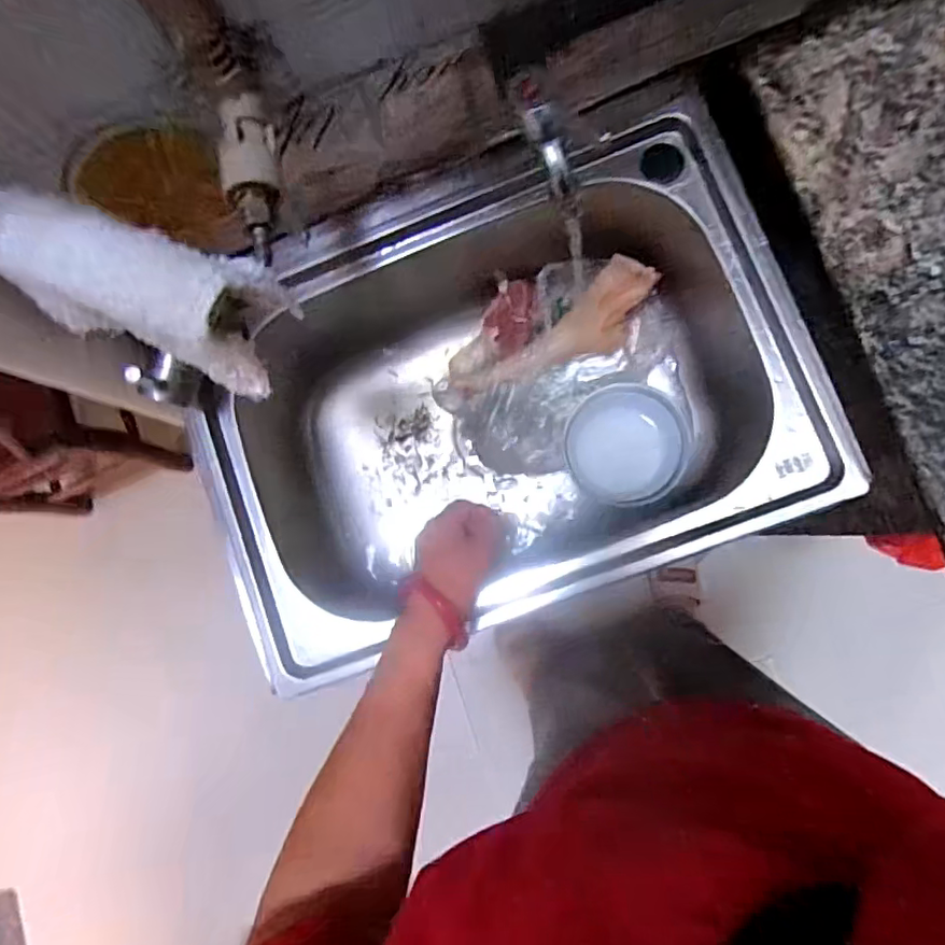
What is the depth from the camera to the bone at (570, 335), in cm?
69.7
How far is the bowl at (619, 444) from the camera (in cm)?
66.6
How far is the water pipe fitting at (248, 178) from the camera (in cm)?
38.8
